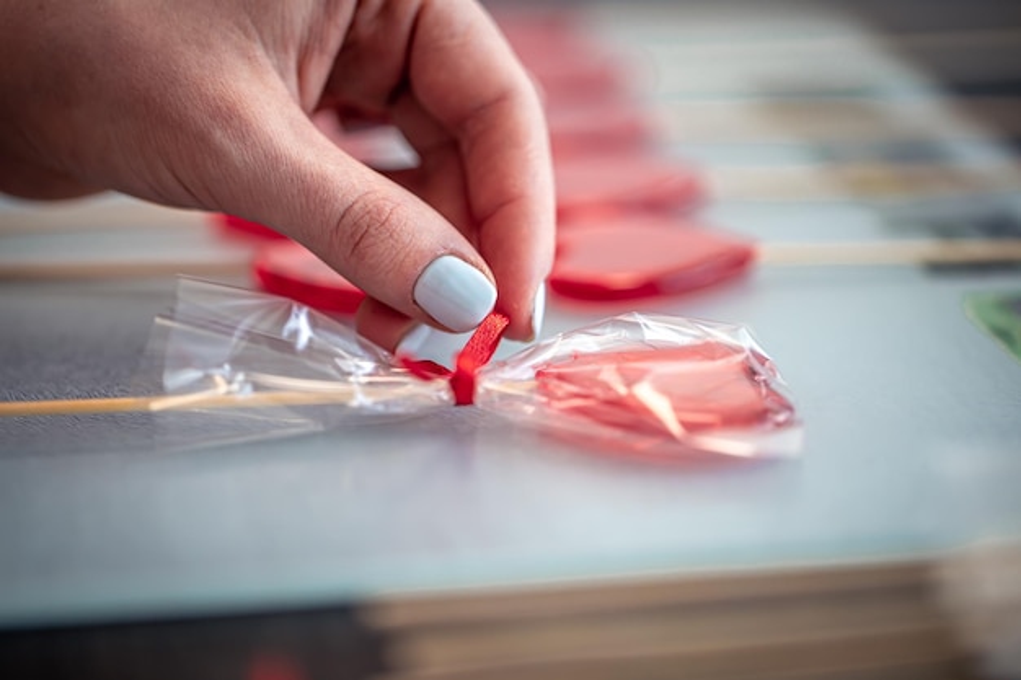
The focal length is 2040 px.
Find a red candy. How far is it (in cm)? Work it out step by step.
Location: (662, 388)
Endpoints: (539, 385), (790, 405)
Size in the image = sqrt((790 - 539)^2 + (405 - 385)^2) = 252 px
Real size ≈ 4.9 cm
Distance from the camera = focal length * real size / size in the image = 2040 * 4.9 / 252 = 39.7 cm
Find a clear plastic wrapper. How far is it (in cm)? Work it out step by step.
Location: (527, 387)
Endpoints: (150, 357), (791, 406)
Size in the image = sqrt((791 - 150)^2 + (406 - 357)^2) = 643 px
Real size ≈ 12.6 cm
Distance from the camera = focal length * real size / size in the image = 2040 * 12.6 / 643 = 40.0 cm
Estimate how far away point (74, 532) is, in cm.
36.2
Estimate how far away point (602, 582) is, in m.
0.352
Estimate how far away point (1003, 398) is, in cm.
41.1
